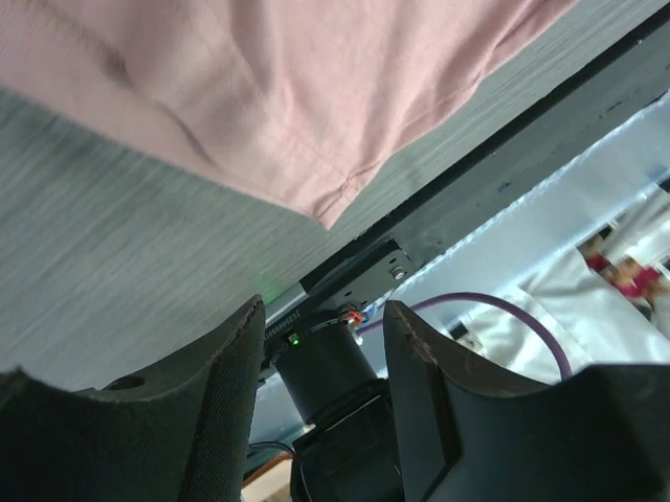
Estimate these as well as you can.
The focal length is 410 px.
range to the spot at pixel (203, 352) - 0.092 m
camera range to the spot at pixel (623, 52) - 0.251 m
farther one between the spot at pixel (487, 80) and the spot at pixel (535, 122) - the spot at pixel (535, 122)
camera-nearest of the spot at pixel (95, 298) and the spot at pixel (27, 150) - the spot at pixel (27, 150)
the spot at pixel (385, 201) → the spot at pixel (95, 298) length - 0.156 m
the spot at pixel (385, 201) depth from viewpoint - 0.242 m
